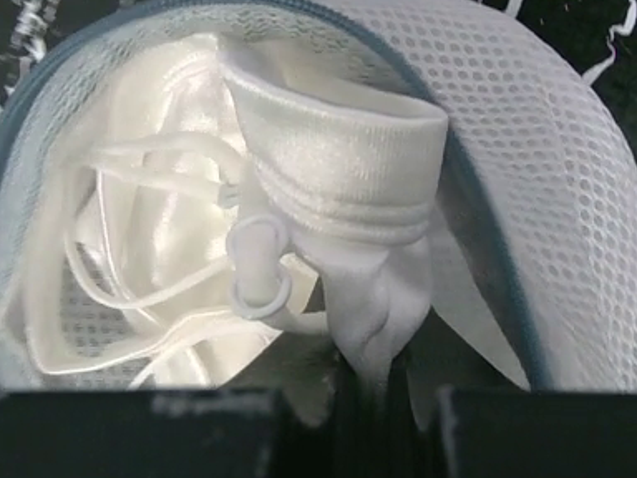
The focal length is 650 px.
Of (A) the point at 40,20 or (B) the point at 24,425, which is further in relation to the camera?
(A) the point at 40,20

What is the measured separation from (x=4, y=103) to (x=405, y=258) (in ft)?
0.697

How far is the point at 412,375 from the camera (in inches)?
3.25

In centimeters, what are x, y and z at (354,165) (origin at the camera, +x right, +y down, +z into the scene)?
(0.5, -1.1, 9.7)

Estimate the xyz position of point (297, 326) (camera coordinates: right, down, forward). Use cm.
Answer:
(-0.3, 1.4, 10.4)

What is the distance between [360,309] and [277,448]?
0.060 metres

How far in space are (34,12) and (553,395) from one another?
0.261m

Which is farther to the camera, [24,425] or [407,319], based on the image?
[407,319]

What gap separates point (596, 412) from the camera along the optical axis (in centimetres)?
3.3

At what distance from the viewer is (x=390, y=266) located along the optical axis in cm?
10.1

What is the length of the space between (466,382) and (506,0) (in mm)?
156

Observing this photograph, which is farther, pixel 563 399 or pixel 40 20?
pixel 40 20

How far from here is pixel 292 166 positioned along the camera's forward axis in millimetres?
101

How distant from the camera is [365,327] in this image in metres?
0.097

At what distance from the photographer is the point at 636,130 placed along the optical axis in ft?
0.641

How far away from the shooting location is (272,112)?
0.101 meters

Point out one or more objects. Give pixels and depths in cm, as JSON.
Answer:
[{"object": "bra", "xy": [325, 176], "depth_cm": 9.9}]

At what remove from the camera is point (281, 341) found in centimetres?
9.9
